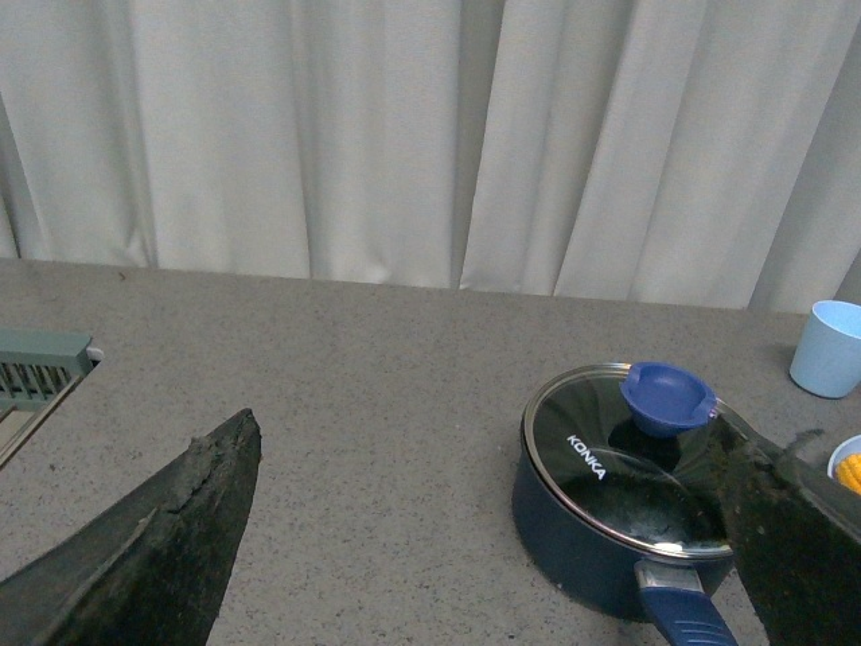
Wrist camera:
<question>Estimate the gripper-frame move that brings the fingertips to the pot at (616, 510).</question>
<answer>right: 10.2cm, then down: 18.7cm, then forward: 14.5cm</answer>
